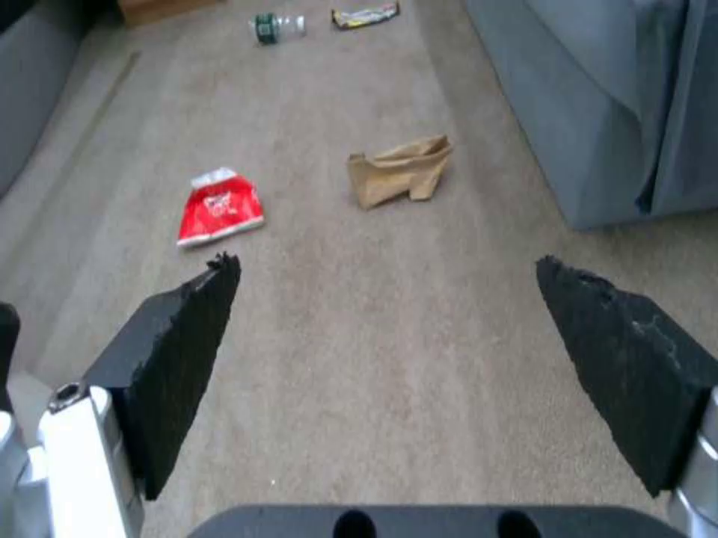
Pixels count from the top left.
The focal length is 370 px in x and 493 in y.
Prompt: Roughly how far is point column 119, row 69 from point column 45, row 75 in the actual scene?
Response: 19.7 centimeters

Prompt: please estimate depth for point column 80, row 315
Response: 64.8 centimeters

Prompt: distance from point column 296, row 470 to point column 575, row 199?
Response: 48.0 centimeters

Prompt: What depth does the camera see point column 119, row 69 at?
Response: 122.1 centimeters

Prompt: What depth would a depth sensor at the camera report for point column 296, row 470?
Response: 44.6 centimeters

